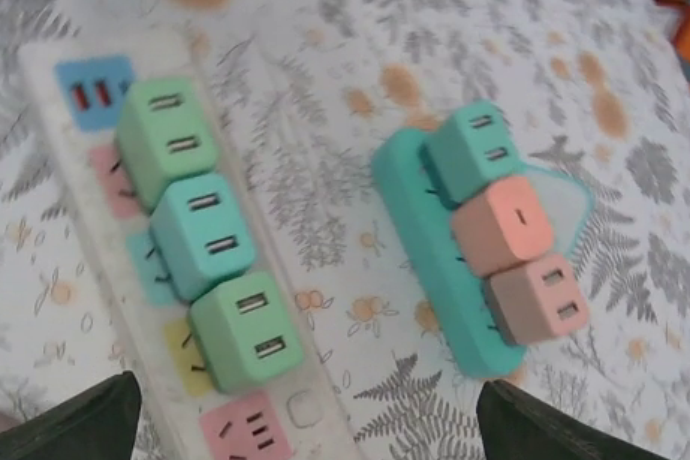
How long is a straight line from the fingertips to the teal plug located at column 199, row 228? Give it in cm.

Approx. 9.8 cm.

